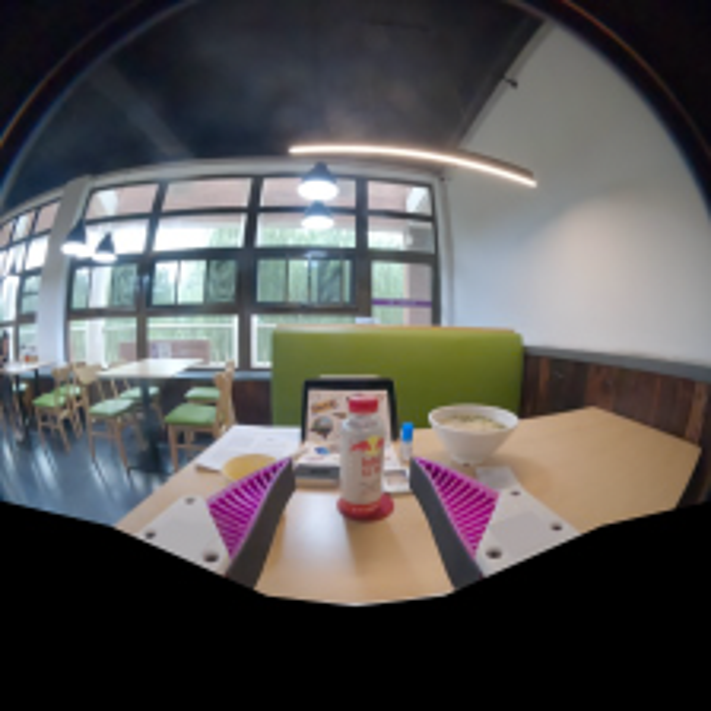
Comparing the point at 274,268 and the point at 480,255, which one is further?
the point at 274,268

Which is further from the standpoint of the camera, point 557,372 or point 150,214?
point 150,214

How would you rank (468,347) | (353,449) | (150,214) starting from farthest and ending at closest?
(150,214) > (468,347) > (353,449)

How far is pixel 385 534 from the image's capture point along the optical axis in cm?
32.3

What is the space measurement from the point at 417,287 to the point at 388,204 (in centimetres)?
114.1

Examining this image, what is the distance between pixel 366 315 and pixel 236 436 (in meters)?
2.658

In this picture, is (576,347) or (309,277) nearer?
(576,347)

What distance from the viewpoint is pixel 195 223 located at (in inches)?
105.35

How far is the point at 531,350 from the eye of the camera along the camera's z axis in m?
1.279

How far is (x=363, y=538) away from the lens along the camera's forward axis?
31.7 cm

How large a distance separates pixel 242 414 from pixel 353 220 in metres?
2.601

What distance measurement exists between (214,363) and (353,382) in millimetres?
2785

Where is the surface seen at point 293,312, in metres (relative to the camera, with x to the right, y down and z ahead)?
(-0.733, -0.477, 3.118)

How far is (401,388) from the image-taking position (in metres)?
1.326

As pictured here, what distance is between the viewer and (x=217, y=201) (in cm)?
271.5

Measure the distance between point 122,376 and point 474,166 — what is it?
2.489 metres

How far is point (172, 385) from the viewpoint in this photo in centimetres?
253.7

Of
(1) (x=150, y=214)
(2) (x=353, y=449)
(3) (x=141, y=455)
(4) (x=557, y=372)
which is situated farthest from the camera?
(1) (x=150, y=214)

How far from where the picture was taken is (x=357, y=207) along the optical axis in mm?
3083

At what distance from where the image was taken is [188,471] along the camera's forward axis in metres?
0.451

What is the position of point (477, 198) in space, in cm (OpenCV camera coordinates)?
(113.6, -146.9, 213.2)

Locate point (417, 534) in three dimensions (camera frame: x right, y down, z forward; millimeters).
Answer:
(83, 250, 317)

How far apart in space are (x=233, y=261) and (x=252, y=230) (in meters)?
0.444
